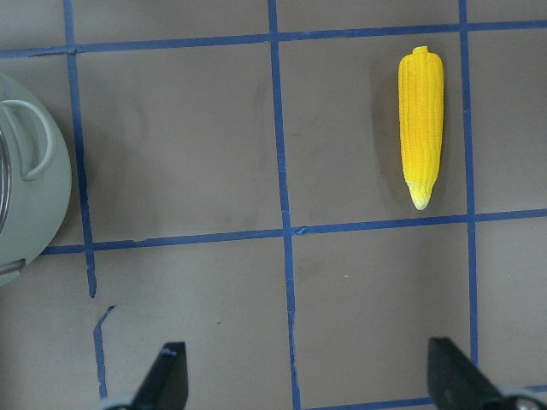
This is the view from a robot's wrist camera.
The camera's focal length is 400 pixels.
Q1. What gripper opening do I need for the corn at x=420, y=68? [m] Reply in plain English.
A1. The corn at x=420, y=68 is roughly 0.046 m across.

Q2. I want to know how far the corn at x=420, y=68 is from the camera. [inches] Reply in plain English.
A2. The camera is separated from the corn at x=420, y=68 by 17.5 in.

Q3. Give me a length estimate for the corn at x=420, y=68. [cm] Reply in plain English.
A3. The longest side of the corn at x=420, y=68 is approximately 18.7 cm.

